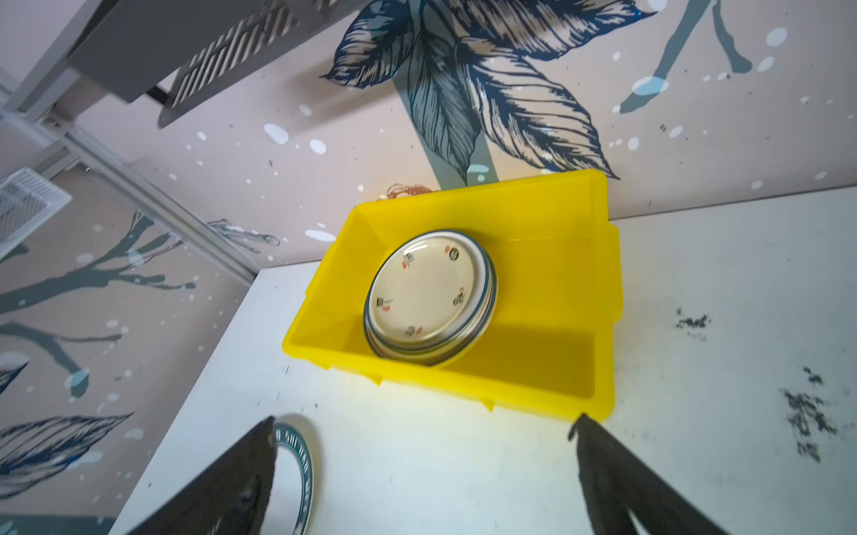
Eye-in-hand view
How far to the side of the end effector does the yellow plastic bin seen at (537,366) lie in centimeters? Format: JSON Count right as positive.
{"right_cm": 12.3}
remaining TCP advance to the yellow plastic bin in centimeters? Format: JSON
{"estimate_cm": 18.3}
